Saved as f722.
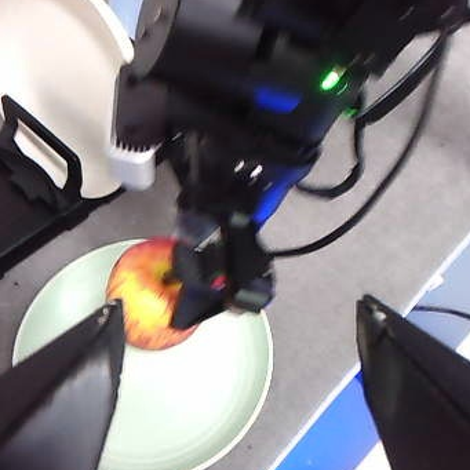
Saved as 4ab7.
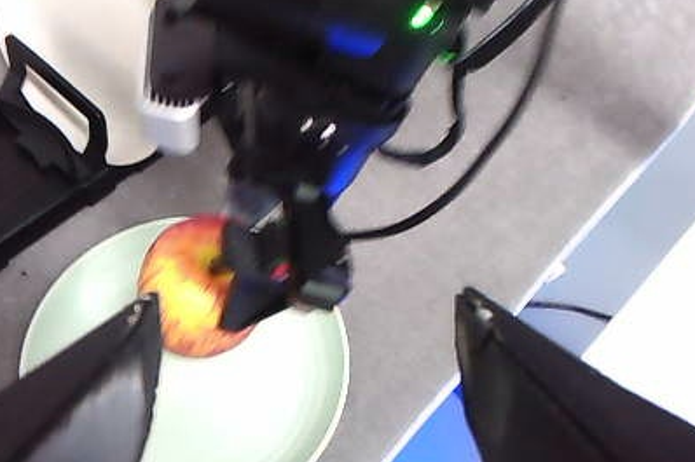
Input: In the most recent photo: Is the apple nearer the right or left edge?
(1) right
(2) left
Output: 2
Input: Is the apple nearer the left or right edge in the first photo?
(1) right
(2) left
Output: 2
